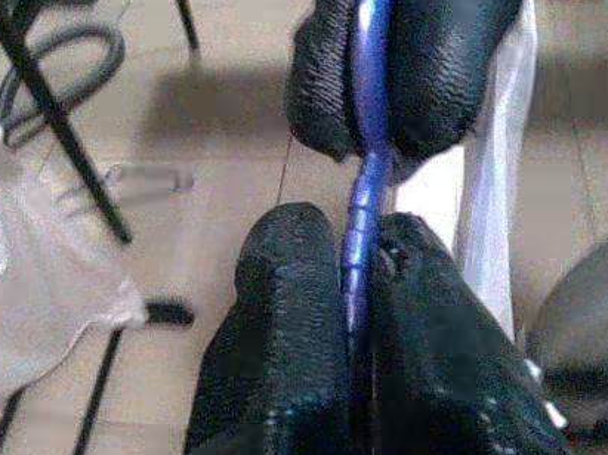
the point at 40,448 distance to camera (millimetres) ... 957
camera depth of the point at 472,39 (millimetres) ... 84
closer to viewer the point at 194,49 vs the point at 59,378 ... point at 59,378
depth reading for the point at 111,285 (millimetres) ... 955
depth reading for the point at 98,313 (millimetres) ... 998
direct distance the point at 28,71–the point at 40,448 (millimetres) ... 586
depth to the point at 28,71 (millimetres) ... 794
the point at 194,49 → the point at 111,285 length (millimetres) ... 719
